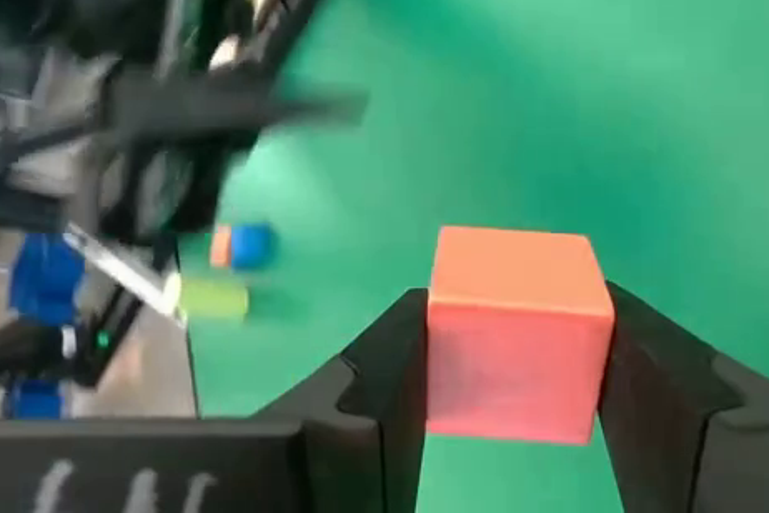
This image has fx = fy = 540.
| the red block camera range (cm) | 8.6 |
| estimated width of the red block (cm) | 2.9 |
